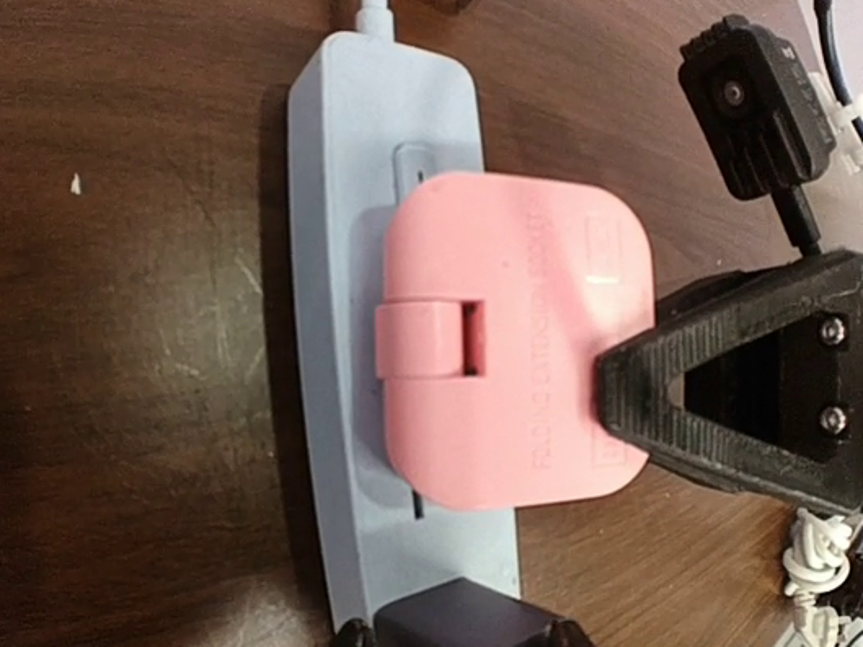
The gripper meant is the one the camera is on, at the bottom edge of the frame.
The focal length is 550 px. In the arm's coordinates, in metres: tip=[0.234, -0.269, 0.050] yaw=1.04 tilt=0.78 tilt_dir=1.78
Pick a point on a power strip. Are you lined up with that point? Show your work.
Power strip: at (384, 118)
Where the gripper would land, going straight down: (460, 645)
Gap right in the picture ~ -0.006 m
Gap up in the picture ~ 0.109 m
Picture right, in the arm's axes = (cos(yaw), sin(yaw)) = (cos(1.04), sin(1.04)) = (0.506, 0.862)
Picture up, in the arm's axes = (-sin(yaw), cos(yaw)) = (-0.862, 0.506)
Move = gap right * picture right + gap up * picture up = -0.006 * (0.506, 0.862) + 0.109 * (-0.862, 0.506) = (-0.097, 0.050) m
Target = tip + move = (0.234, -0.269) + (-0.097, 0.050) = (0.137, -0.219) m
Length of the move = sqrt((-0.097)**2 + 0.050**2) = 0.109 m
Lined up (within 0.02 m)? 0.109 >= 0.02, so no
